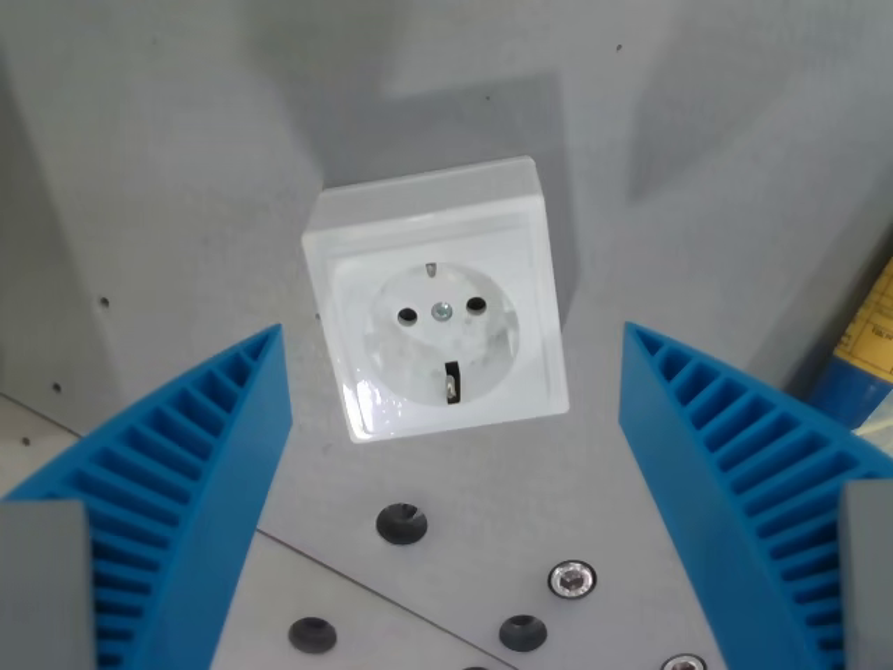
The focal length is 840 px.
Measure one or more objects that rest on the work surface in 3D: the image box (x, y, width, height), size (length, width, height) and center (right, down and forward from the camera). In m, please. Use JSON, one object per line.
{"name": "white power socket", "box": [303, 158, 266, 284], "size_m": [0.061, 0.060, 0.048], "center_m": [-0.001, -0.012, 0.238]}

